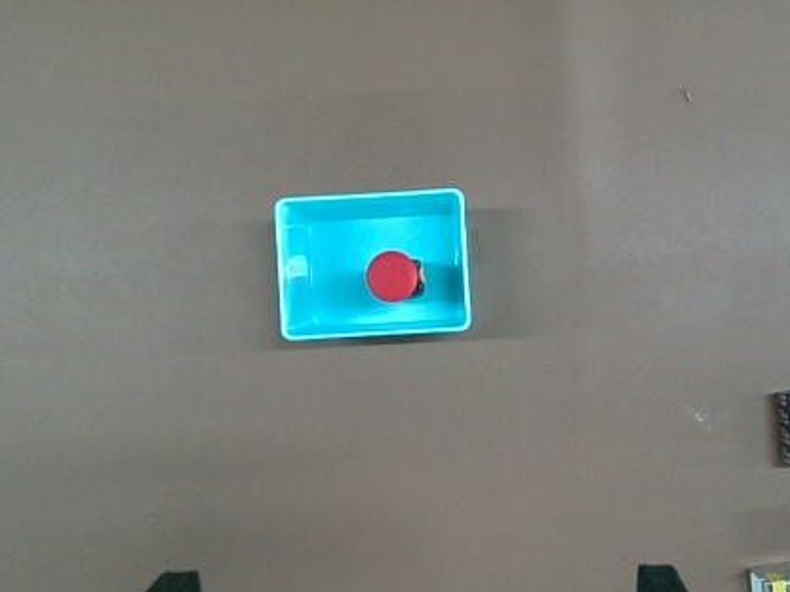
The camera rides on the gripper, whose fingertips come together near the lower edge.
Forward distance along the gripper's axis, fingertips to the red button? No need to be exact. Tell me briefly.
=> 0.39 m forward.
up or down in the cam view to aim at the red button
Tell me briefly.
=> In the picture, up.
Is the red button on the gripper's right or left side? Tell me briefly.
=> Left, I think.
